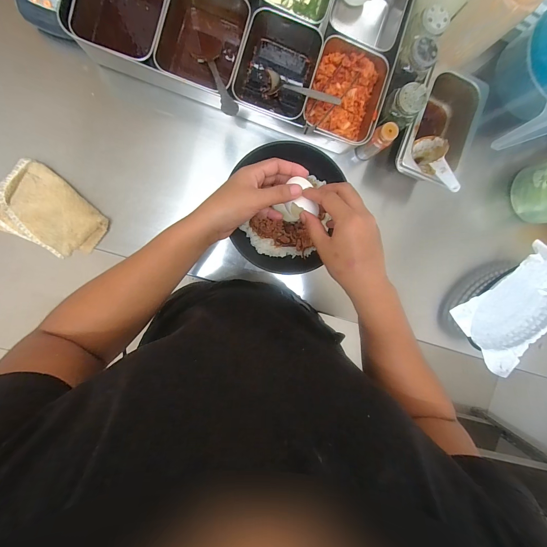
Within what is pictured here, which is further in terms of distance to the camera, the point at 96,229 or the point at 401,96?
the point at 96,229

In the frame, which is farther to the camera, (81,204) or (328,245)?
(81,204)

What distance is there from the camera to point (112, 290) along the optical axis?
0.279 metres

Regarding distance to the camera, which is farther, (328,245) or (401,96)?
(401,96)

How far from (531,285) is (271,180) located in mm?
543

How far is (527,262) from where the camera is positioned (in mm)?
478

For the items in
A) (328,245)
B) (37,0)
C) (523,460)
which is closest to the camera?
(328,245)

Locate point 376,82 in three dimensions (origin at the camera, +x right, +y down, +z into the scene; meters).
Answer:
(0.160, -0.298, 0.430)

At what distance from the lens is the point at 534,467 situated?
1.094 meters

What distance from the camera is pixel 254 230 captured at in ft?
1.333

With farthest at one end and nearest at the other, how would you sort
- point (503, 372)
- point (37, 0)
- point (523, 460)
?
point (523, 460) > point (503, 372) > point (37, 0)

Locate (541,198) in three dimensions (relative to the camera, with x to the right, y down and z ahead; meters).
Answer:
(0.453, -0.126, 0.467)

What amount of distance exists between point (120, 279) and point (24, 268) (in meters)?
1.300

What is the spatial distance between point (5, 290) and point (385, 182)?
1530 millimetres

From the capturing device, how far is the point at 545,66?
0.371 metres

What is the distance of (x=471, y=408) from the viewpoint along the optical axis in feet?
4.660

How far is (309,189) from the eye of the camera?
312mm

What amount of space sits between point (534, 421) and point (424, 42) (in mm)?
1632

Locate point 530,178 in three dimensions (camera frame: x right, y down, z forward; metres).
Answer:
(0.447, -0.164, 0.480)

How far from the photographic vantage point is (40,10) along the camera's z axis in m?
0.363

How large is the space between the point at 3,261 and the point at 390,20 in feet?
4.948

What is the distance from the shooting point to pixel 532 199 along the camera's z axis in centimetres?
48.1

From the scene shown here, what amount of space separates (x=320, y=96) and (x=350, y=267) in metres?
0.265
